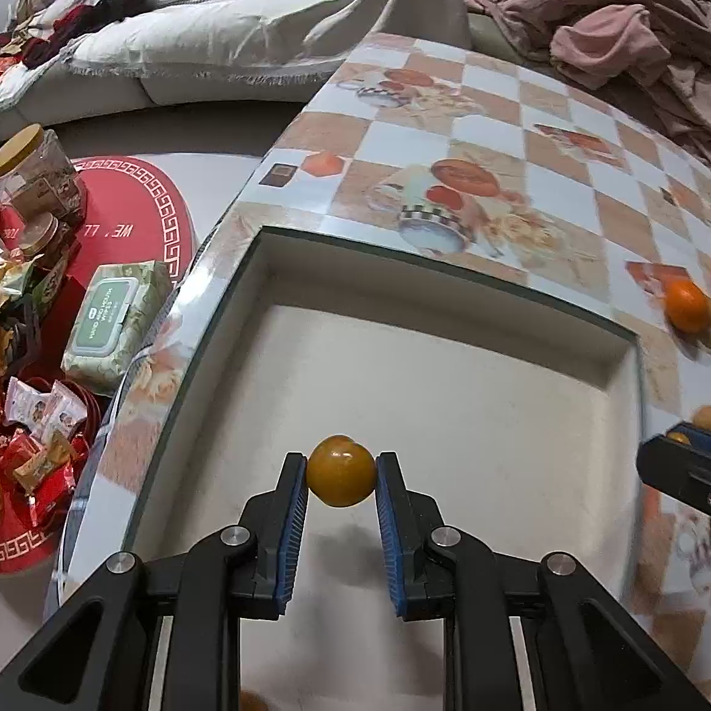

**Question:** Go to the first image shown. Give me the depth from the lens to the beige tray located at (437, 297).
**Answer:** 0.188 meters

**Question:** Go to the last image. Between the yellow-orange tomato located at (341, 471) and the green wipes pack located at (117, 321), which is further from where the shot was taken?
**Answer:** the green wipes pack

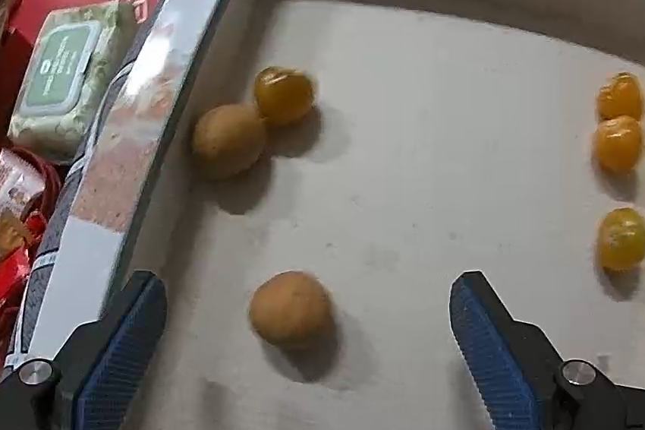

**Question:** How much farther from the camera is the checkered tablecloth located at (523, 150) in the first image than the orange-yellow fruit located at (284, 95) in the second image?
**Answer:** 0.098 meters

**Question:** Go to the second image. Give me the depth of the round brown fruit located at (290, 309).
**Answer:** 0.131 meters

